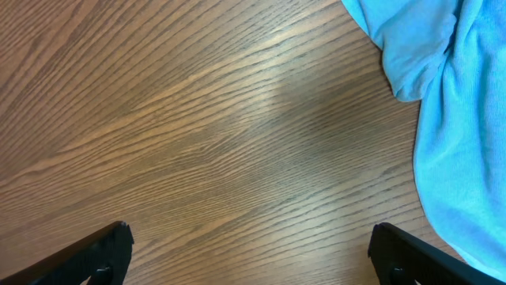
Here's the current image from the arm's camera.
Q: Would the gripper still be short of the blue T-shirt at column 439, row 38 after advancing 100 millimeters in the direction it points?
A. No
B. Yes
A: B
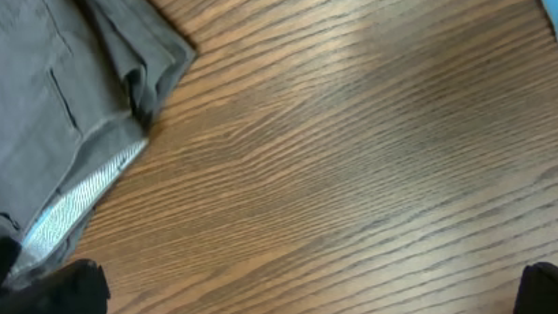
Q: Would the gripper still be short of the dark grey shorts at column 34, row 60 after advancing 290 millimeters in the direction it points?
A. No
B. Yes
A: A
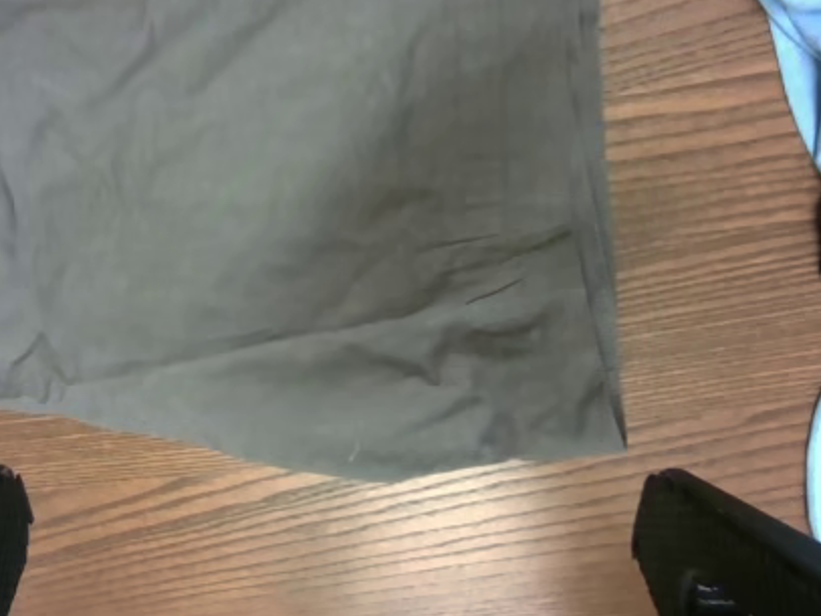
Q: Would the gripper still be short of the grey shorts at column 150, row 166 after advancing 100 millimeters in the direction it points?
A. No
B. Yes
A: B
